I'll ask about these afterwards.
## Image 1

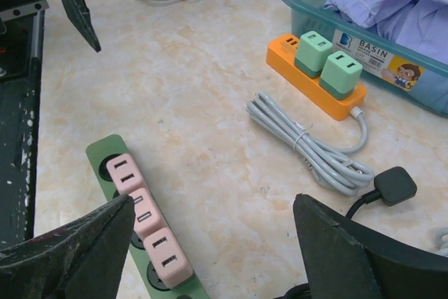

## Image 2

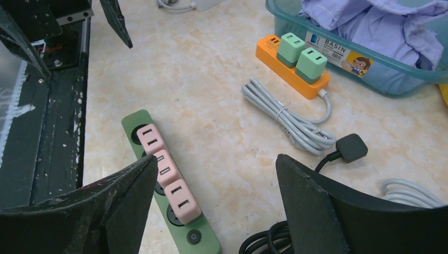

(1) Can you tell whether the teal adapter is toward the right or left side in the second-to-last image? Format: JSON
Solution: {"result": "right"}
